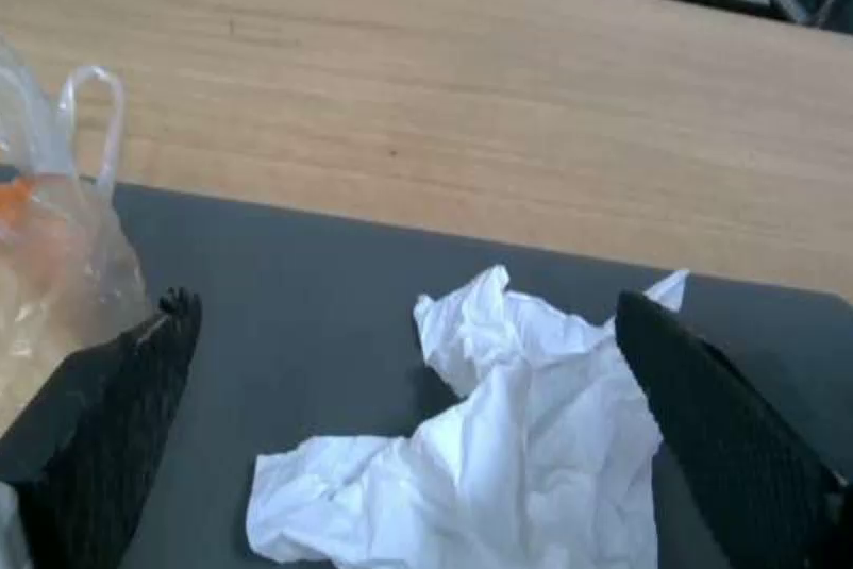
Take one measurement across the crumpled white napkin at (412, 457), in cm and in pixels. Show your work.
Actual size ~ 12.0 cm
Edges: (257, 457), (653, 457)
Size in pixels = 653 - 257 = 396 px
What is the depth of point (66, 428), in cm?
7.9
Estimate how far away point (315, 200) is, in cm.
22.2
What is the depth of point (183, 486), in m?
0.15
